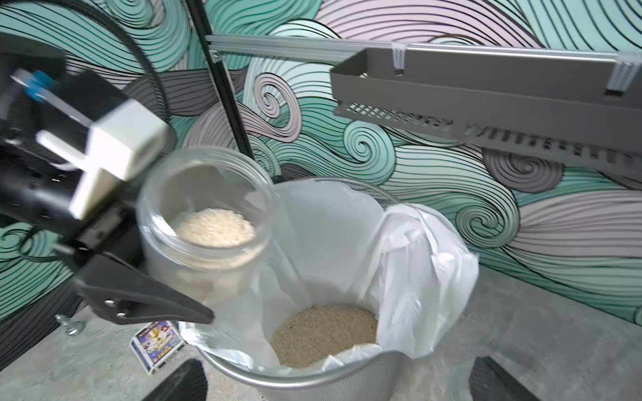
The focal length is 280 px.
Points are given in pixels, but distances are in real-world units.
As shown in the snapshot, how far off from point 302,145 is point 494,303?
56.8 cm

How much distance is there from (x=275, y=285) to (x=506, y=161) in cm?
43.6

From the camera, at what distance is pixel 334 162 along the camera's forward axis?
0.734 meters

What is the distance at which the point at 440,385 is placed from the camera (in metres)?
0.436

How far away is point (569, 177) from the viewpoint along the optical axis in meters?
0.425

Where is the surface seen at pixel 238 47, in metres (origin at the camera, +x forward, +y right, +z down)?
(0.729, -0.204, -0.356)

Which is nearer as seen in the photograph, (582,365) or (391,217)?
(391,217)

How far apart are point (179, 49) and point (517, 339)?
0.953m

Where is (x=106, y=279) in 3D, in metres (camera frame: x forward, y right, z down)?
(0.182, -0.136, 0.047)

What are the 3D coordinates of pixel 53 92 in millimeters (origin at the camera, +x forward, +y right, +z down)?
(149, -133, -50)

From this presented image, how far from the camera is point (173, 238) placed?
0.175 m

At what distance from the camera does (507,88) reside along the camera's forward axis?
38.7 centimetres

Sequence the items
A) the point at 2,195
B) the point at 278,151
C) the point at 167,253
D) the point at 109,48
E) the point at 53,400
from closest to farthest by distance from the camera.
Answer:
the point at 167,253 < the point at 2,195 < the point at 53,400 < the point at 109,48 < the point at 278,151

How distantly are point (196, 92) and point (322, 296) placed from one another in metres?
0.626

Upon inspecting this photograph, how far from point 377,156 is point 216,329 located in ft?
1.588

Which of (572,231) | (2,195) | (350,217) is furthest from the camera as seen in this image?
(572,231)

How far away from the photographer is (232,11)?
2.259 feet

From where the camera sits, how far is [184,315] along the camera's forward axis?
0.640ft

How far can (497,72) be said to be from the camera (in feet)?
1.272

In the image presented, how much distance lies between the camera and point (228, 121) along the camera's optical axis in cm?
89.6

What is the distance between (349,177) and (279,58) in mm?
308

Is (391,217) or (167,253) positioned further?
(391,217)
